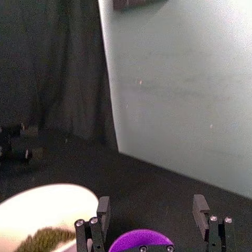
Query: Which one's further back, the bowl at (17, 210) or point (7, 37)?
A: point (7, 37)
B: the bowl at (17, 210)
Result: A
Query: What's the depth of point (248, 70) in this frame?
A: 0.59 meters
B: 0.06 meters
C: 0.27 meters
D: 0.13 meters
Result: A
Query: How far from the camera would you say point (13, 54) is?
A: 0.43 meters
B: 0.78 meters
C: 1.43 meters
Result: B
Query: quick check: point (171, 104) or point (179, 233) closer to cam?
A: point (179, 233)
B: point (171, 104)
Result: A
Query: Check: point (64, 81) nearer than 2 meters to camera?
A: No
B: Yes
Result: B
Query: Report the point-to-point distance between point (13, 54) and the bowl at (17, 210).
A: 1.41 meters
B: 0.68 meters
C: 2.92 meters
Result: B
Query: What is the depth value of point (136, 182)?
A: 0.78 meters
B: 0.46 meters
Result: B
